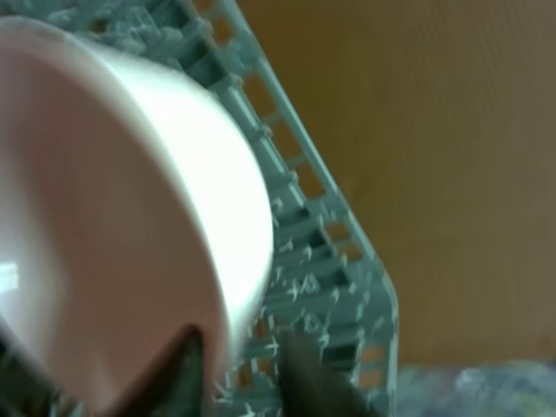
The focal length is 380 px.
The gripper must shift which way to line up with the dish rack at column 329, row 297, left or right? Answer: Right.
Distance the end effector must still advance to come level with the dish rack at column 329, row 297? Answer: 28.7 centimeters.
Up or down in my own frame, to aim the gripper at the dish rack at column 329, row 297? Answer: Down.
